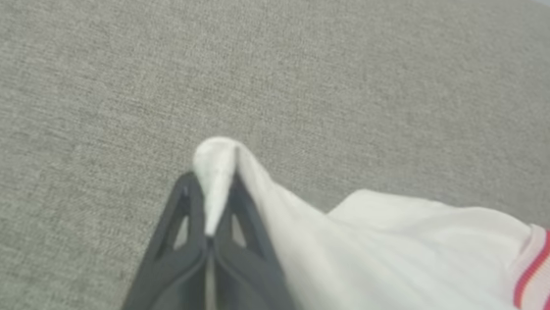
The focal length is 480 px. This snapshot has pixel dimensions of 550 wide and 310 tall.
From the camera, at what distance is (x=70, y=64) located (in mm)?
175

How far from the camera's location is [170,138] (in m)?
0.169

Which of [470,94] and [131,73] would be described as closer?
[131,73]

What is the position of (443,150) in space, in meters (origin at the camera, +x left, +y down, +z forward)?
(-0.073, -0.002, 0.215)

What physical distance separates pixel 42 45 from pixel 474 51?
23.3 centimetres

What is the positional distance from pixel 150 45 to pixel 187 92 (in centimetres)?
3.0

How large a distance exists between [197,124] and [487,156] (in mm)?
132

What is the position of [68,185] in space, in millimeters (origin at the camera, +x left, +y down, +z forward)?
(65, 10, 144)

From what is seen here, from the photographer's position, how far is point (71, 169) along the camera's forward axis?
0.148 m

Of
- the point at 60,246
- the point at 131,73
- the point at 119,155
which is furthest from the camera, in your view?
the point at 131,73

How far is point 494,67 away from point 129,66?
8.10 inches

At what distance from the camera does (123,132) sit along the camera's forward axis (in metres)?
0.163

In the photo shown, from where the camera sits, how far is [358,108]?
0.214 metres

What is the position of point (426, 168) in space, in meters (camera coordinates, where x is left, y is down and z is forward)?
(-0.062, 0.005, 0.203)

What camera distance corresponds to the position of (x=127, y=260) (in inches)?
5.41

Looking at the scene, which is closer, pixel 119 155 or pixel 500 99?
pixel 119 155

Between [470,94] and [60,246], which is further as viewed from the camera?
[470,94]

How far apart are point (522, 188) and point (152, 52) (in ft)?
0.551

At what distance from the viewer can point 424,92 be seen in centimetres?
23.9

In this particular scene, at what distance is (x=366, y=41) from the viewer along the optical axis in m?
0.254

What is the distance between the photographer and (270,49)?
8.72 inches

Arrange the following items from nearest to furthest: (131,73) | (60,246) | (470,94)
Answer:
(60,246), (131,73), (470,94)

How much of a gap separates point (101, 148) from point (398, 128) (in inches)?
4.96
